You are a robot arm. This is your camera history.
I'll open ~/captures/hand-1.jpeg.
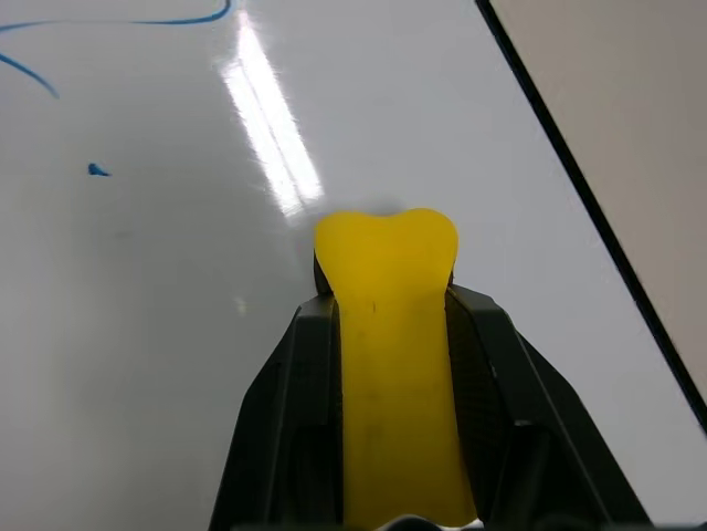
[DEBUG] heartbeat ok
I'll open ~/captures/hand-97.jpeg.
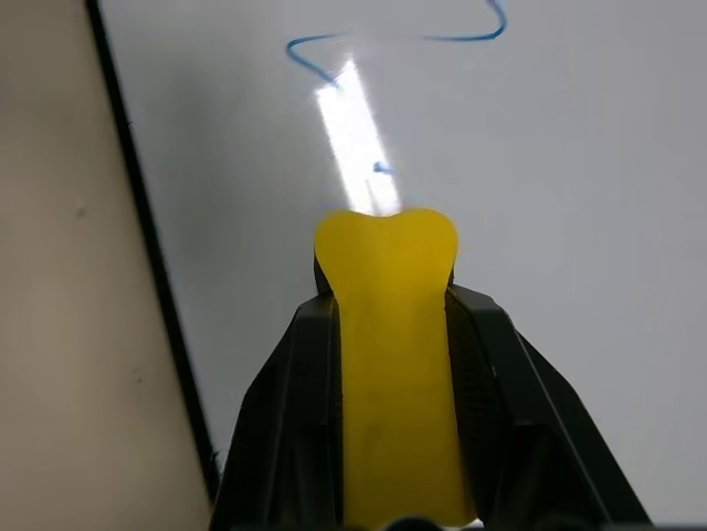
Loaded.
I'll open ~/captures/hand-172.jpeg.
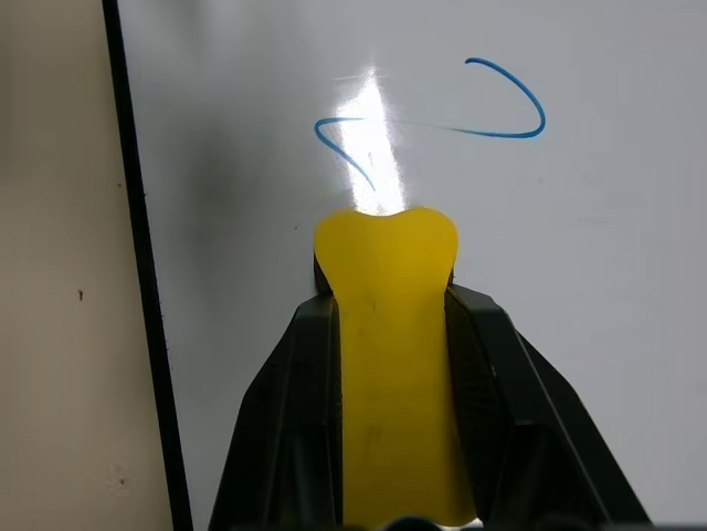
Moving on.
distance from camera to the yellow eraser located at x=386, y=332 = 91 millimeters.
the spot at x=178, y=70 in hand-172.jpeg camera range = 132 millimeters.
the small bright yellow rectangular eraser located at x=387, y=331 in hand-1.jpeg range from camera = 89 millimeters.
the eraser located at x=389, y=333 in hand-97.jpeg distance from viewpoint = 88 millimeters.
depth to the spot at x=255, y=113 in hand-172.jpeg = 130 millimeters.
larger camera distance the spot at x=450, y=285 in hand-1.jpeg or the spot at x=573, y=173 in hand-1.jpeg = The spot at x=573, y=173 in hand-1.jpeg.
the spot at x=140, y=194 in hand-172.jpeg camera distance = 126 millimeters.
